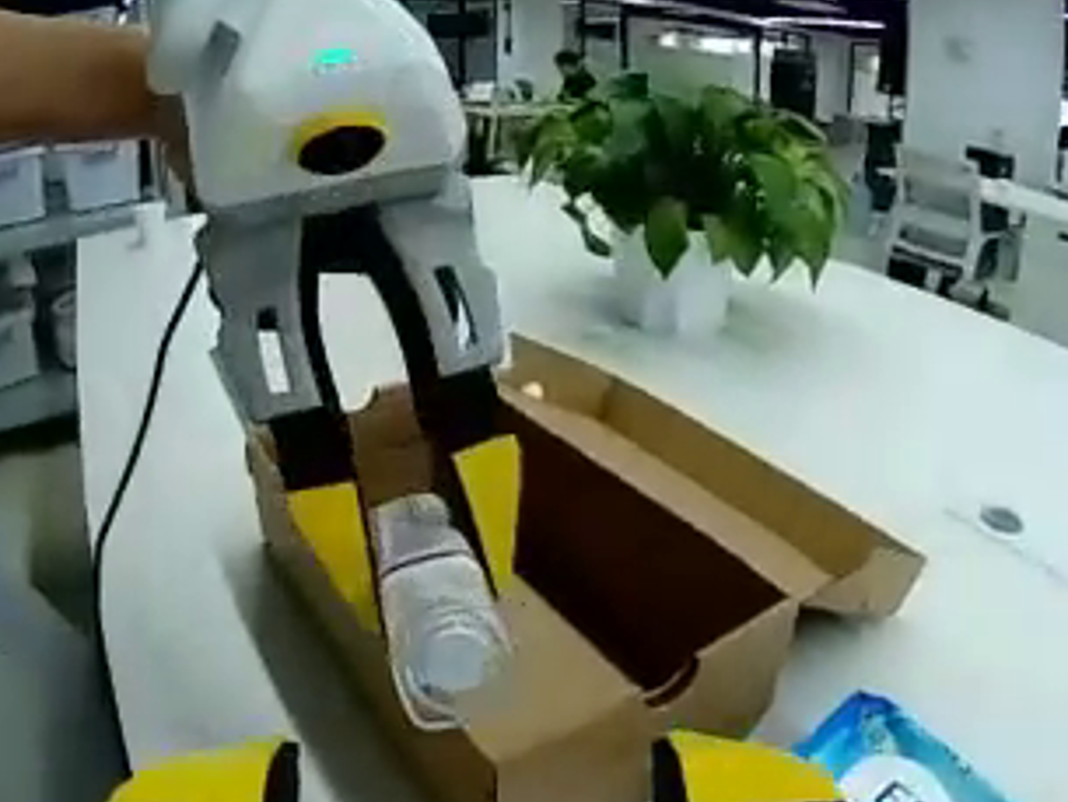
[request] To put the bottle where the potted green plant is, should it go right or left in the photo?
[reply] right
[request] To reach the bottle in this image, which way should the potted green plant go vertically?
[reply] down
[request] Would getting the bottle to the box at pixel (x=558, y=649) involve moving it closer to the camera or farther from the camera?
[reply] farther
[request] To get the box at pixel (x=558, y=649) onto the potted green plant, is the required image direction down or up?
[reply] up
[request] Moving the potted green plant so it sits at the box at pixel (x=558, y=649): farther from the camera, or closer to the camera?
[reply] closer
